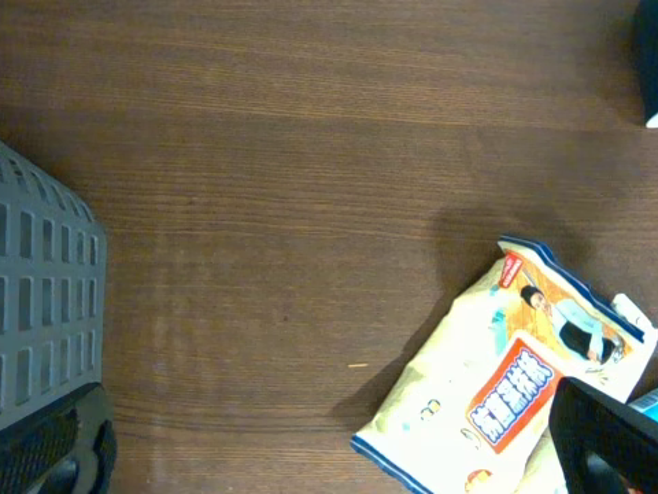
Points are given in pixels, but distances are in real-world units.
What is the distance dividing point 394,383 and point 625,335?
0.599 feet

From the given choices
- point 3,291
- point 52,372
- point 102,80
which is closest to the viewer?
point 3,291

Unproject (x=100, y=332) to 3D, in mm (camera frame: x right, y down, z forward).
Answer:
(-186, 70, 364)

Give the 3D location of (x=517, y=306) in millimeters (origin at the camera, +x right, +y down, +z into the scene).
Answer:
(145, 46, 338)

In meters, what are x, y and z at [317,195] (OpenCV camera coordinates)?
(-0.010, -0.045, 0.388)

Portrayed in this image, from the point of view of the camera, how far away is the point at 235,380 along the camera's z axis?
14.54 inches

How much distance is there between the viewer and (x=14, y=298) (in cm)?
23.3

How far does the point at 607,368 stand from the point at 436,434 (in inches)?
5.43

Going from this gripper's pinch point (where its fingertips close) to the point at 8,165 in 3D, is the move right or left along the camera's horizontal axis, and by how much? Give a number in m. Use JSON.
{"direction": "left", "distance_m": 0.177}

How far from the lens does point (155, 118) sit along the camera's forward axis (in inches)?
15.30

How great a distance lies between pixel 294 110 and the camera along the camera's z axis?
39.4 cm

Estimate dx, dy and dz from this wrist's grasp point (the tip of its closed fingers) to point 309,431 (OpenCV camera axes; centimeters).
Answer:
(-1.7, 11.9, 27.2)

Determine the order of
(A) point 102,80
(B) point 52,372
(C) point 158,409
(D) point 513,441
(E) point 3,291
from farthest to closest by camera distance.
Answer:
(A) point 102,80 > (C) point 158,409 > (D) point 513,441 > (B) point 52,372 > (E) point 3,291

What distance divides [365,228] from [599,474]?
1.034ft

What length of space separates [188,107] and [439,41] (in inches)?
9.21

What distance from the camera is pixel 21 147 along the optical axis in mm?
382

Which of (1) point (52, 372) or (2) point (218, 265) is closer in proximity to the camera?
(1) point (52, 372)

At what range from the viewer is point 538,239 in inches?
15.39

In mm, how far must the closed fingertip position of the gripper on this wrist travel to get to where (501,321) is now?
281

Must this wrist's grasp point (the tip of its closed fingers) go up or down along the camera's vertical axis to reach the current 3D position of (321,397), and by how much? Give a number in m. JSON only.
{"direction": "down", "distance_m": 0.091}

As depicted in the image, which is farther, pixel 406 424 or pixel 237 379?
pixel 237 379

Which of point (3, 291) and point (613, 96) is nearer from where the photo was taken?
point (3, 291)

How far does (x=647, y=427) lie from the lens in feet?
0.227

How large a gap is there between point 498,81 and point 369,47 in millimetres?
122

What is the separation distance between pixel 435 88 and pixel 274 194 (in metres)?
0.173

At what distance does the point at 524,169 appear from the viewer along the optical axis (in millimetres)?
396

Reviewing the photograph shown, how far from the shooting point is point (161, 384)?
36.7 centimetres
